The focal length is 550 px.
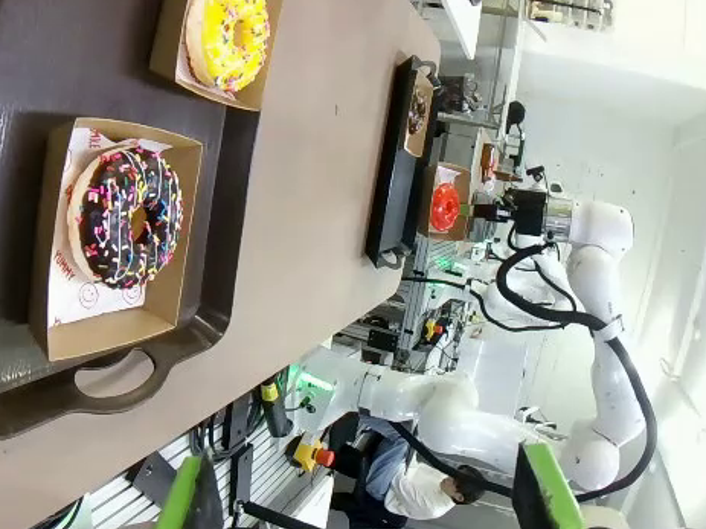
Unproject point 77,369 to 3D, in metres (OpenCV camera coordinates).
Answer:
(-0.198, 0.074, 0.357)

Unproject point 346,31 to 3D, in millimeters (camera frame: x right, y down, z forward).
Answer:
(-8, -305, 680)

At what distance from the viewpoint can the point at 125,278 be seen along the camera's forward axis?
0.334 metres

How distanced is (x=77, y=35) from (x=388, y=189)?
69.2 centimetres

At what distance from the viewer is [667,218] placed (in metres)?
4.229

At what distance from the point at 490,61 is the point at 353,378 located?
3.129m

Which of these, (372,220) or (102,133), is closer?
(102,133)

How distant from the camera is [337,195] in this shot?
78.5 centimetres

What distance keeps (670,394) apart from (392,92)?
11.173 ft

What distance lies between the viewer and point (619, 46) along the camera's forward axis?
4.045 meters

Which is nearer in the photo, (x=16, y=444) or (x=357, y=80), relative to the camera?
(x=16, y=444)

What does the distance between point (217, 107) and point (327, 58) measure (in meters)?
0.237

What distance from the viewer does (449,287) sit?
110.86 inches

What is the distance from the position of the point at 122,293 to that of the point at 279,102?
0.281 meters

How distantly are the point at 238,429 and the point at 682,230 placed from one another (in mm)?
4048

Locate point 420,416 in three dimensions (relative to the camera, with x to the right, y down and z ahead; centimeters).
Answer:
(14.1, 32.1, 112.8)

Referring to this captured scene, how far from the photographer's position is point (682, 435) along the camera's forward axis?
2939 millimetres

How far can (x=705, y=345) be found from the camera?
9.844 feet

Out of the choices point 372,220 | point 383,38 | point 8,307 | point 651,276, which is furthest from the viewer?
point 651,276

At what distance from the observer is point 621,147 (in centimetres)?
426.3

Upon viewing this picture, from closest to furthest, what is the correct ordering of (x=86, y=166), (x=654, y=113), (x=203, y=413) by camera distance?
(x=86, y=166) → (x=203, y=413) → (x=654, y=113)

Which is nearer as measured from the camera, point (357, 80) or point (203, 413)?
point (203, 413)

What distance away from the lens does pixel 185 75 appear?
0.387 metres
